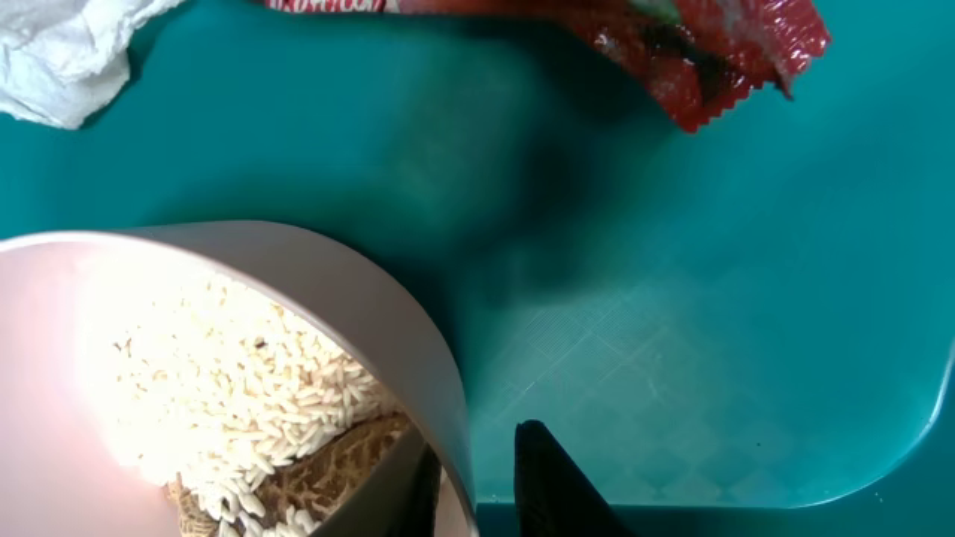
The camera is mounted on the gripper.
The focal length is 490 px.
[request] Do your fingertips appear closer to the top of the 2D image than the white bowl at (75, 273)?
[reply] No.
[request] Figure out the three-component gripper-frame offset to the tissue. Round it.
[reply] 9 cm to the left; 7 cm up; 4 cm forward.
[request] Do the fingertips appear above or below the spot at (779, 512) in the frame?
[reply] Above.
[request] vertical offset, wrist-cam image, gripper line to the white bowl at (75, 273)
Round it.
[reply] 2 cm up.
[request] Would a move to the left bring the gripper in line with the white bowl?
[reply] Yes.
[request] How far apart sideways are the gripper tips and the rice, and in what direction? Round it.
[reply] 6 cm to the left.
